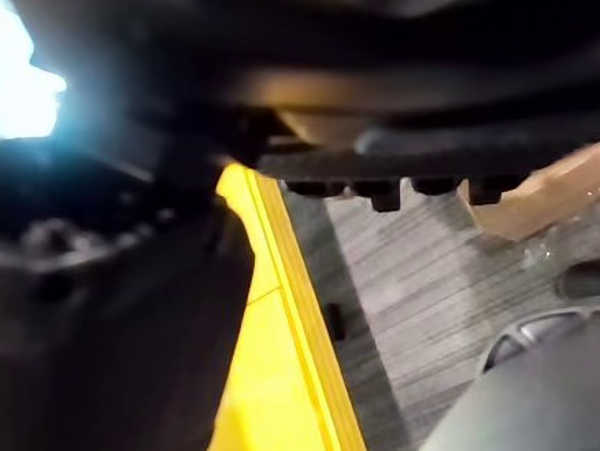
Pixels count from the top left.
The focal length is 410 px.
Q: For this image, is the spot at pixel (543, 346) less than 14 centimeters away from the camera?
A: Yes
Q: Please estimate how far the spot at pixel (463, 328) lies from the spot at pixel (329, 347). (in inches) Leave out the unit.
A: 9
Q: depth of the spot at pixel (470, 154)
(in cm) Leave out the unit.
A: 6
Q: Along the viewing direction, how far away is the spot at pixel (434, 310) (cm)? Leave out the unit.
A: 66
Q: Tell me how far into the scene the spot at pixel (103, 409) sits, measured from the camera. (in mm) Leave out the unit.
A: 46
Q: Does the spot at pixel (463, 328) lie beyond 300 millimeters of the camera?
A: Yes
